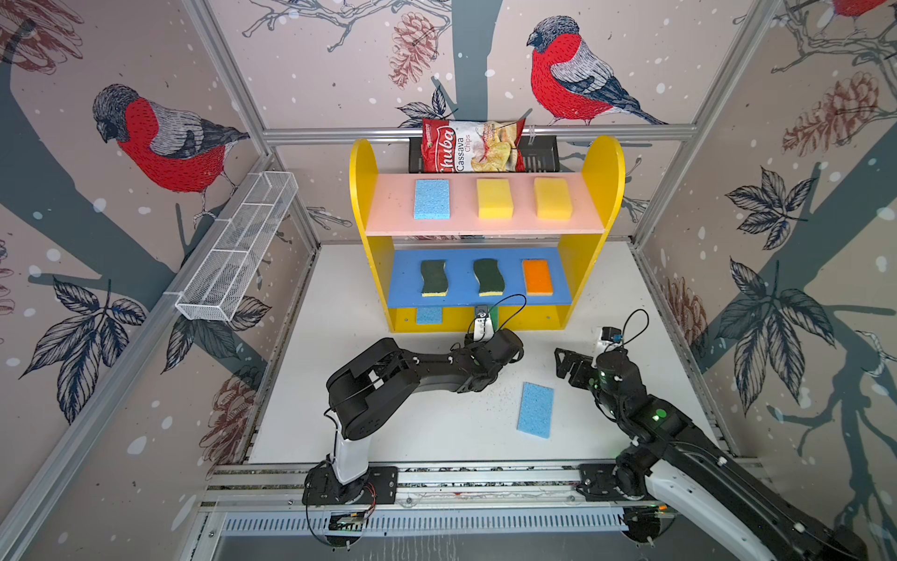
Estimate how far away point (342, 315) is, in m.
1.04
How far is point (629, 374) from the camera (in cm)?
58.9
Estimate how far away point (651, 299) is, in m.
1.08
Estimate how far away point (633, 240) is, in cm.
126.1
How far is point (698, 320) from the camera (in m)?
0.96
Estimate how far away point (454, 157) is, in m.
0.90
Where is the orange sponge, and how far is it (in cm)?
(537, 274), 93.3 cm
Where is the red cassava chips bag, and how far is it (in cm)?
(448, 146), 89.0 cm
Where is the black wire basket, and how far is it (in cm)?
(537, 150), 94.4 cm
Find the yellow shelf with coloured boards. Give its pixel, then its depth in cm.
(437, 247), 125.4 cm
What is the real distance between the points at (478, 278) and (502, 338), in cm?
25.1
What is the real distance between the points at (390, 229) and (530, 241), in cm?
70.0
